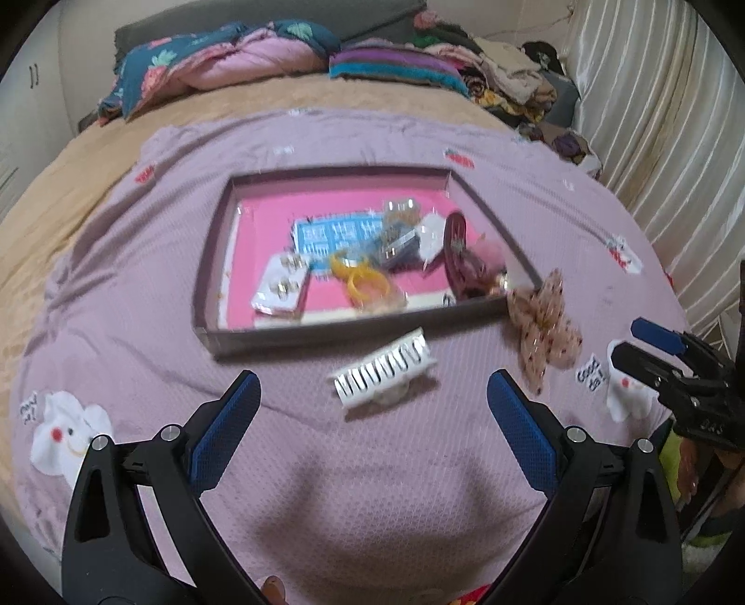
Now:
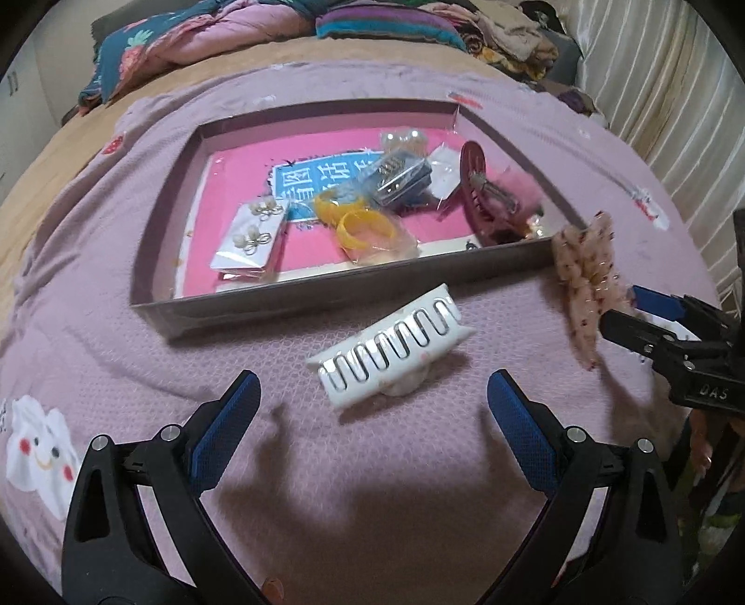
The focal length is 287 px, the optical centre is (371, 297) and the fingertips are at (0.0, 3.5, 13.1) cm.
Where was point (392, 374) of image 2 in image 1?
[383, 388]
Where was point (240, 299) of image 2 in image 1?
[278, 333]
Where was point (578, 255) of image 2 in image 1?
[529, 307]
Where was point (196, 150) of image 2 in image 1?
[229, 198]
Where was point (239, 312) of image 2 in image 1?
[275, 341]
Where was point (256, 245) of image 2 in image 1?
[288, 293]
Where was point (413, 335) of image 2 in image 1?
[397, 362]
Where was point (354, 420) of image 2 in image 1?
[355, 419]
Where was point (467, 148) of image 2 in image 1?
[451, 218]
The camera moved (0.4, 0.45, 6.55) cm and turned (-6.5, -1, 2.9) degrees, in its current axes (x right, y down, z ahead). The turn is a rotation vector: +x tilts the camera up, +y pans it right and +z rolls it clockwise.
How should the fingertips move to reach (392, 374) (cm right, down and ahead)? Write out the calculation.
Match in image 1: (383, 388)
Lens distortion: too large to triangulate
Depth ~ 11.5 cm
Right of the camera = (x - centre x) * depth / focal length = (392 - 371) * 11.5 / 287 = 0.8 cm
Down from the camera = (y - centre y) * depth / focal length = (374 - 297) * 11.5 / 287 = 3.1 cm
From the fingertips = (right, down, depth) - fingertips = (0.8, 3.1, 11.5) - (0.0, 3.5, 13.1) = (0.8, -0.4, -1.6) cm
Between the fingers? yes
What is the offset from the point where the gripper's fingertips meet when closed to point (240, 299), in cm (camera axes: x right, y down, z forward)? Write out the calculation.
Match in image 1: (278, 333)
Lens distortion: too large to triangulate
Depth ~ 12.4 cm
Right of the camera ~ -6.1 cm
Down from the camera ~ 0.1 cm
From the fingertips = (right, down, depth) - fingertips = (-6.1, 0.1, 12.4) - (0.0, 3.5, 13.1) = (-6.1, -3.4, -0.7) cm
Between the fingers? no
